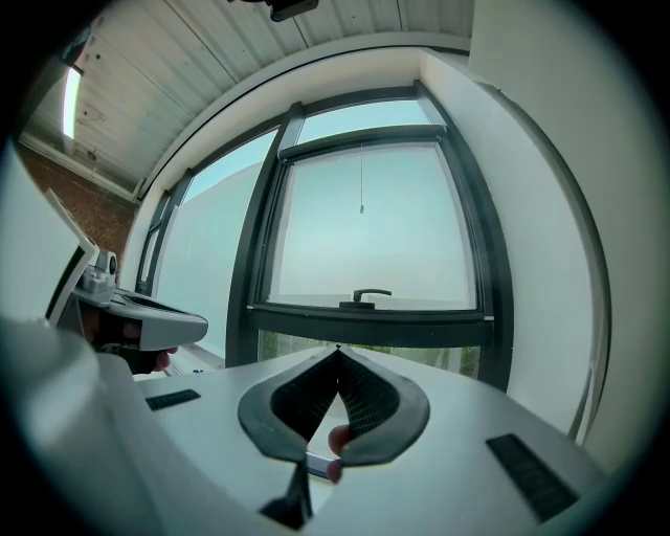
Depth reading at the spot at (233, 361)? The image puts the spot at (233, 361) at a depth of 500 millimeters.
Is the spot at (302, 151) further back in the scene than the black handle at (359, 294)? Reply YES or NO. YES
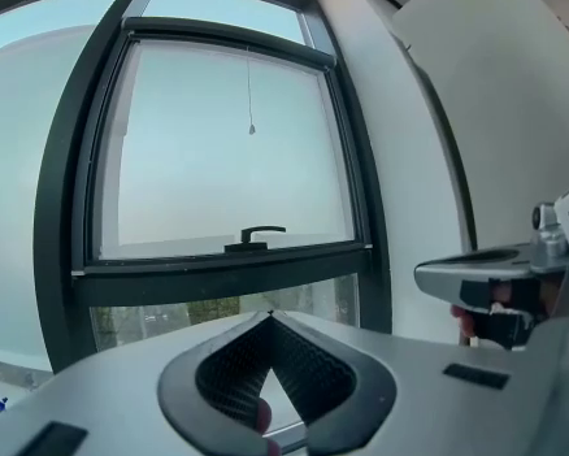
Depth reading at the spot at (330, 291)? The image puts the spot at (330, 291) at a depth of 697 millimeters.
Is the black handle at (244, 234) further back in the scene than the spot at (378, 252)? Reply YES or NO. NO
